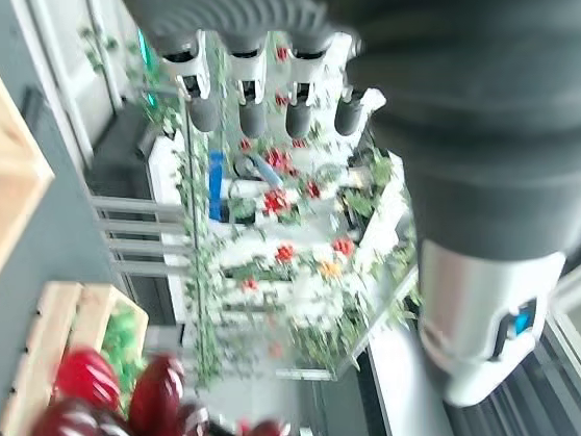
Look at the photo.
Find the depth of the spot at (499,367). (Unit: centimeters) Roughly is fine. Number only.
Answer: 9
How much distance separates the camera from the spot at (304,106)? (Unit: centimeters) Roughly is fine. Number only.
Answer: 17
the depth at the spot at (3,117)? (Unit: centimeters) Roughly is fine. Number only.
Answer: 33
Give the depth of the spot at (548,125) relative to the camera. (Unit: centimeters) Roughly is fine. Number only.
Answer: 5
Estimate the camera's range to the spot at (305,84). (Unit: centimeters) Roughly is fine. Number only.
Answer: 16
The spot at (495,282) — depth? (Unit: centimeters) Roughly is fine. Number only.
Answer: 7
